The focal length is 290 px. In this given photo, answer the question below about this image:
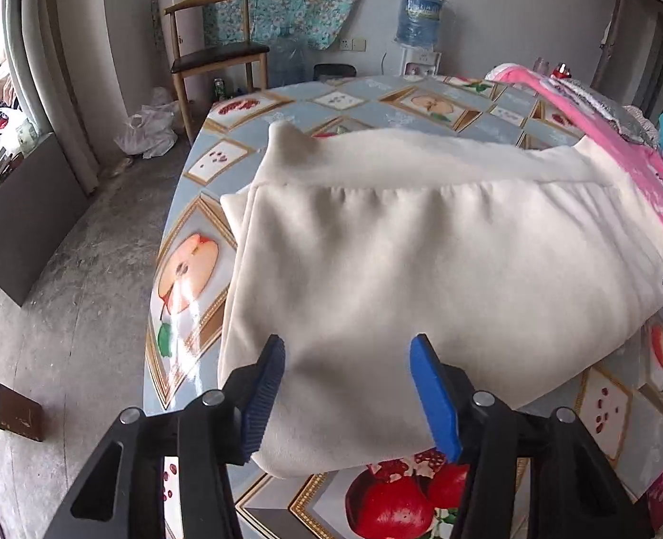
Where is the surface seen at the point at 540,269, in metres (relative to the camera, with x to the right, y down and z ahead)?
(0.134, 0.000, 0.154)

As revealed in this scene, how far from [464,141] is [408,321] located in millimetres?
191

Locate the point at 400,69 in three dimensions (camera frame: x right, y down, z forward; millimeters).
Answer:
(407, -1212, 1441)

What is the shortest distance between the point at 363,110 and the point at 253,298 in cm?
31.2

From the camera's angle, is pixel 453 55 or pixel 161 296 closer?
pixel 161 296

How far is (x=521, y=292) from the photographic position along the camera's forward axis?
148 millimetres

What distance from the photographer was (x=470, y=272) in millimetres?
161

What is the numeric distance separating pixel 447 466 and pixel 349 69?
67.98 inches

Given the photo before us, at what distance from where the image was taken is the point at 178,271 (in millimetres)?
203

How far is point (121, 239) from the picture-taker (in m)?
0.83

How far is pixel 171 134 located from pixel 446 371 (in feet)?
4.89

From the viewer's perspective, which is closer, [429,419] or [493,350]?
[429,419]

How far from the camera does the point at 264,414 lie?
8.6 centimetres

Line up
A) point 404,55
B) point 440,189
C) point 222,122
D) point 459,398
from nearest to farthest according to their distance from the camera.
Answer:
point 459,398, point 440,189, point 222,122, point 404,55

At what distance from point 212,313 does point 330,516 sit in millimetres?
136

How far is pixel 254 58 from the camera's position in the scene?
0.92 m

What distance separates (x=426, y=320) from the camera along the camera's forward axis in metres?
0.14

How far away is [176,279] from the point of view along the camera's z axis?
199 millimetres

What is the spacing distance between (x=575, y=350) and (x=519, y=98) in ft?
1.82

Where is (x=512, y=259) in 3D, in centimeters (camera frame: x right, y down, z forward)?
(11.5, -0.7, 16.1)

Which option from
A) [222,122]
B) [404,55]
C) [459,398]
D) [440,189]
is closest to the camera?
[459,398]

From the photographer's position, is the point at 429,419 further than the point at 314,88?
No

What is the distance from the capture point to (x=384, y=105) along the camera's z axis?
1.190 feet
